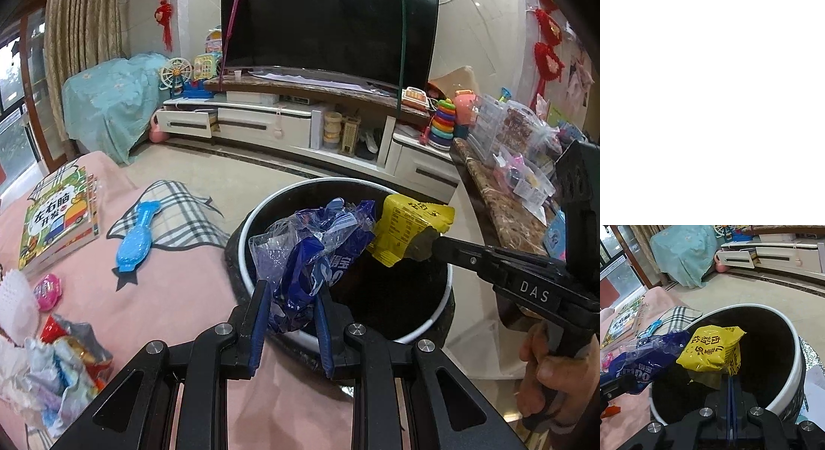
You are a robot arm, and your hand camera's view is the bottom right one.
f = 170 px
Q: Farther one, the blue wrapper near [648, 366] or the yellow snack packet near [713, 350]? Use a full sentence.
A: Of the pair the blue wrapper near [648, 366] and the yellow snack packet near [713, 350], the one farther out is the blue wrapper.
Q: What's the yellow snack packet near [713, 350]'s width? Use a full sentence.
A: The breadth of the yellow snack packet near [713, 350] is about 4.7 centimetres.
